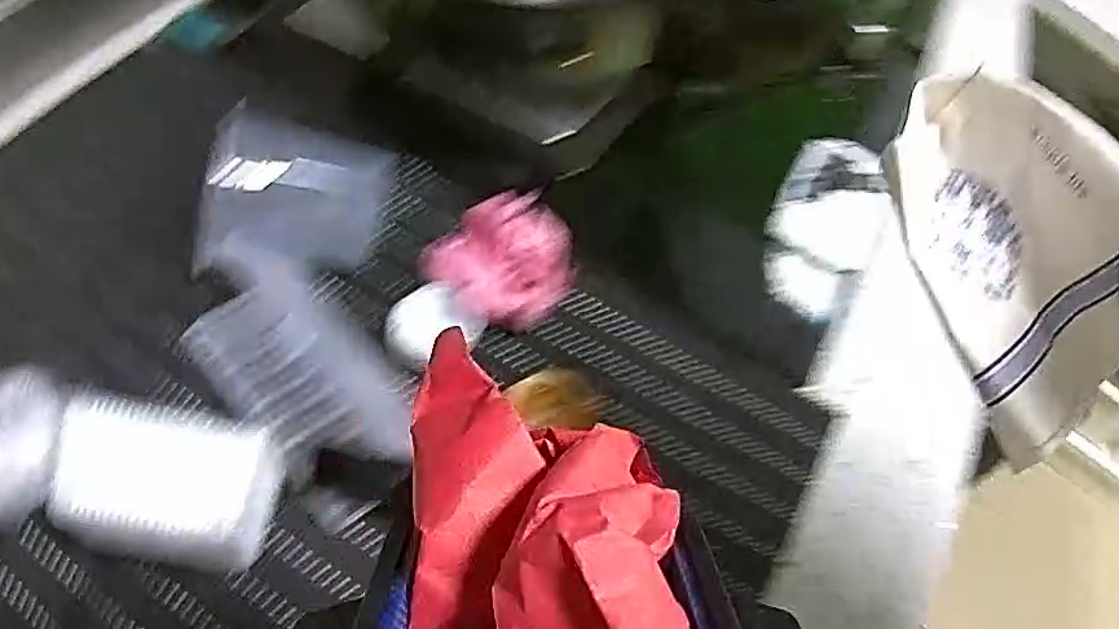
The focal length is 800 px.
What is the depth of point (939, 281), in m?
0.175
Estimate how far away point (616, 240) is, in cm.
37.5
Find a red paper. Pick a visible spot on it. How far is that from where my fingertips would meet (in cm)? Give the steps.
Where the fingertips would meet: pixel (540, 558), depth ≈ 13.1 cm
Red paper: pixel (546, 597), depth ≈ 9.5 cm
Forward = object depth - fingertip depth = 9.5 - 13.1 = -3.6 cm
Right of the fingertips ≈ 0.1 cm
Down from the fingertips ≈ -0.5 cm
Straight-line distance = sqrt(forward^2 + right^2 + down^2) = sqrt((-3.6)^2 + 0.1^2 + (-0.5)^2) = 3.6 cm
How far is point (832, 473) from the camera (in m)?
0.328
